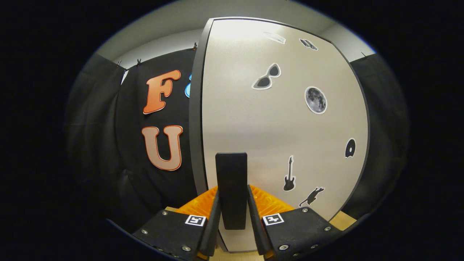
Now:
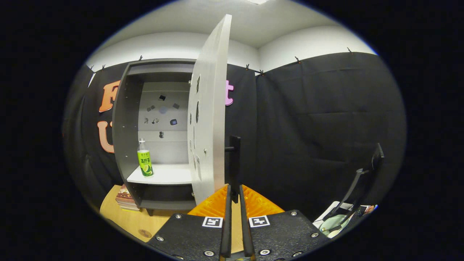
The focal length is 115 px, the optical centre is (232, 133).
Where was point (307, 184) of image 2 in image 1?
out of view
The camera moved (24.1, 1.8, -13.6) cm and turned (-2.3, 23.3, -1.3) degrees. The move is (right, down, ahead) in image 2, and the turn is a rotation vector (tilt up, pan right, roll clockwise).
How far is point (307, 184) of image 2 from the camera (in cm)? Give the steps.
In image 1: out of view, so can't triangulate
Depth by eye: about 32.2 cm
